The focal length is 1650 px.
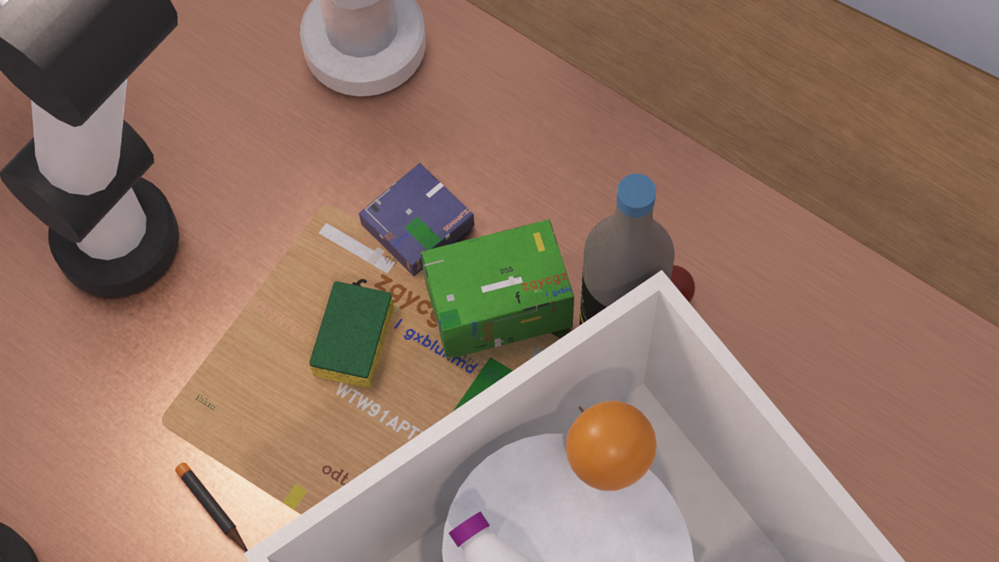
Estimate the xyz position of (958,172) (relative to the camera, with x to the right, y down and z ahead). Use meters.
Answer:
(0.685, -0.162, 2.464)

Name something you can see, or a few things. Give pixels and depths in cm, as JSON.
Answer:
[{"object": "sponge", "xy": [352, 334], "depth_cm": 152.3}]

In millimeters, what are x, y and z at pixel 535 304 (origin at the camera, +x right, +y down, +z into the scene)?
(32, 21, 1486)

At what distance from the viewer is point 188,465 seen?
1.502m

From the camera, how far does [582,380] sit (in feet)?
4.589

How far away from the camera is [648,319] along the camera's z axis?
1.376m

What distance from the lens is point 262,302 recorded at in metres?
1.573

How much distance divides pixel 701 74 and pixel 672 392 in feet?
3.824

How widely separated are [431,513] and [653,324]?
254mm

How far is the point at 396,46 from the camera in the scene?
64.79 inches

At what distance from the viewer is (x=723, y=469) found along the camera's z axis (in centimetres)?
146.5

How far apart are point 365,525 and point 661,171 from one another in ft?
1.622

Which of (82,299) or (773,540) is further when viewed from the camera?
(82,299)

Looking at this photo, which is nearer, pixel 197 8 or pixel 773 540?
pixel 773 540

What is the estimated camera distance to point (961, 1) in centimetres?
257.7

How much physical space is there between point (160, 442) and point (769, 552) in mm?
561

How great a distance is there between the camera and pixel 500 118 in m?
1.650

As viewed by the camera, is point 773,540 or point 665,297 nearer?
point 665,297
